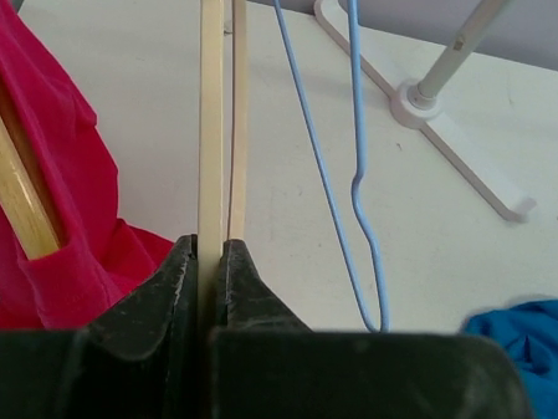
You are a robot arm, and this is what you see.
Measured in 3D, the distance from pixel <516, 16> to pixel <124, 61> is 49.3 cm.
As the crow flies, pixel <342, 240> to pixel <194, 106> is 23.7 cm.
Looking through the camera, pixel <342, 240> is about 54.9 cm away.
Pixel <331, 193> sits 56.1 cm from the camera.
